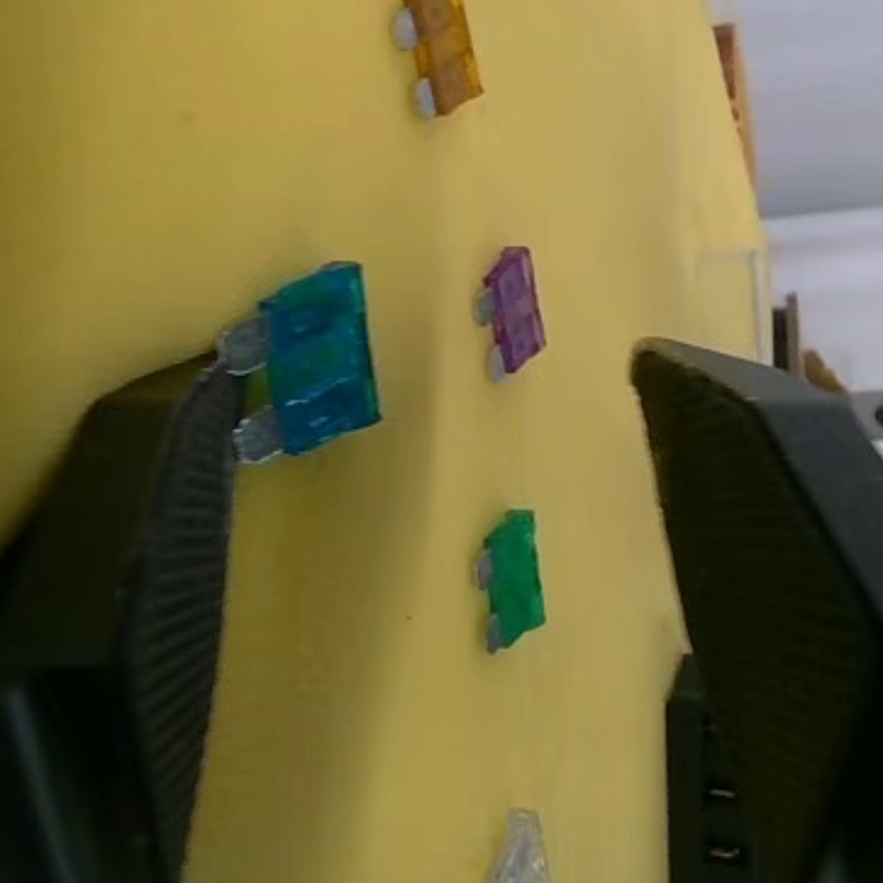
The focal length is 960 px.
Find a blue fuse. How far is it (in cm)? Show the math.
Location: (308, 335)
Edge pixels: (285, 287), (315, 447)
Span in pixels = √((315 − 285)² + (447 − 287)²) = 163 px
Real span ≈ 1.7 cm
Distance = focal length × real span / span in pixels = 960 × 1.7 / 163 = 10.0 cm
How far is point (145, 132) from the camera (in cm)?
8.6
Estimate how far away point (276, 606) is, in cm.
9.5
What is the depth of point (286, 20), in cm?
10.7
